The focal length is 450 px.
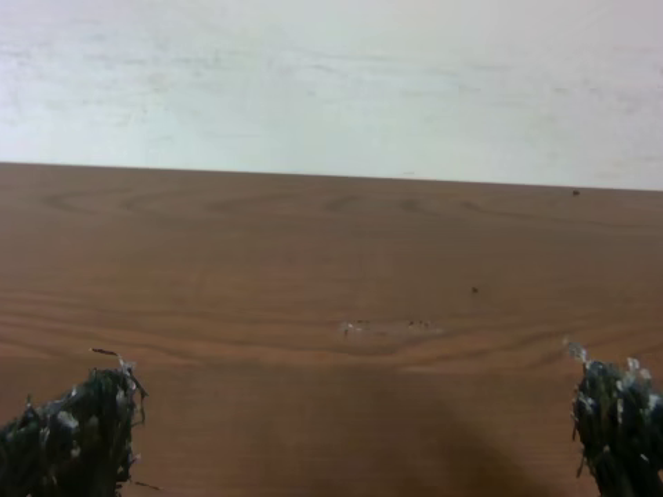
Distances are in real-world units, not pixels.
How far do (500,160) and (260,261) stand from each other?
36.6 cm

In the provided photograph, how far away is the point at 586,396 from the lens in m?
0.09

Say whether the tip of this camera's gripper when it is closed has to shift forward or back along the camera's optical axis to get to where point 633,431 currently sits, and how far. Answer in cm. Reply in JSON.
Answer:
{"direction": "back", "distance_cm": 2.4}

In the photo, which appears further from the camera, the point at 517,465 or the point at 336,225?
the point at 336,225

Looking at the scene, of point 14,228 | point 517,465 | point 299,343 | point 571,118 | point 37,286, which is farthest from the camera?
point 571,118

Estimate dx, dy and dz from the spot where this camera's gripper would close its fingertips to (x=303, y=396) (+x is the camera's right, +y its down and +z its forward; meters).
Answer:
(-0.021, 0.065, 0.207)

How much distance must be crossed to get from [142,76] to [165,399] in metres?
0.43

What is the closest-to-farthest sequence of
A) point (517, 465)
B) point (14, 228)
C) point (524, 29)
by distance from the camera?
point (517, 465), point (14, 228), point (524, 29)

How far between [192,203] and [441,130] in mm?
328

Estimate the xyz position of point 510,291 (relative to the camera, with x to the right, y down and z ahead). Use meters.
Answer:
(0.165, 0.040, 0.409)

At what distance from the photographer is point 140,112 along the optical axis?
58.2 centimetres

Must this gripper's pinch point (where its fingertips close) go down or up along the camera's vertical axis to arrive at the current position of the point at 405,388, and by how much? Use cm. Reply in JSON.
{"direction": "down", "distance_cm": 6.3}

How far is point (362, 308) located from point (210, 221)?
0.709ft

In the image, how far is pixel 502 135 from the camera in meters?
0.58

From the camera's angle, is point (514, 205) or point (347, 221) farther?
point (514, 205)

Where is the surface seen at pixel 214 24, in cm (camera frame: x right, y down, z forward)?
(-13.7, -26.3, 52.5)

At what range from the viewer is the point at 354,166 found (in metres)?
0.61

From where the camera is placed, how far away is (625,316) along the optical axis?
38.2 cm

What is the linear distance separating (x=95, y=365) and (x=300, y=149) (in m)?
0.38

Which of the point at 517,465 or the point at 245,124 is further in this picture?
the point at 245,124

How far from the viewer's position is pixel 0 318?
1.175 ft

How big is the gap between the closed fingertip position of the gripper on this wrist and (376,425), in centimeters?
20.6

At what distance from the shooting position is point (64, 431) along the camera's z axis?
0.252 feet

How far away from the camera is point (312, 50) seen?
0.54m

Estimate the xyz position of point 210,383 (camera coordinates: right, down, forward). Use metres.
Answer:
(-0.083, 0.092, 0.310)

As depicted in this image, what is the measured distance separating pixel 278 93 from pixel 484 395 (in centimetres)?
42.9

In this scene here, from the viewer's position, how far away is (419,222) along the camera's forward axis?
1.691 feet
